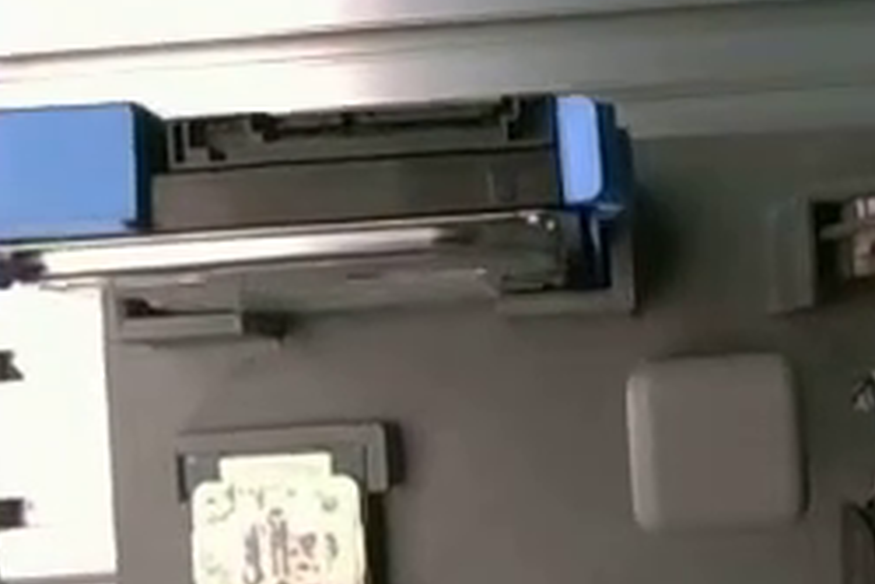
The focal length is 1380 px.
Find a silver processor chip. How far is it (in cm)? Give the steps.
Position in the image: (281, 564)
Endpoints: (194, 552), (365, 552)
Apparent size = 365 − 194 = 171 px
Real size ≈ 4.4 cm
Depth = focal length × real size ÷ apparent size = 1380 × 4.4 ÷ 171 = 35.5 cm
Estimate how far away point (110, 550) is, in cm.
36.9
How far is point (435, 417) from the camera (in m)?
0.36
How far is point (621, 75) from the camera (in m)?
0.37
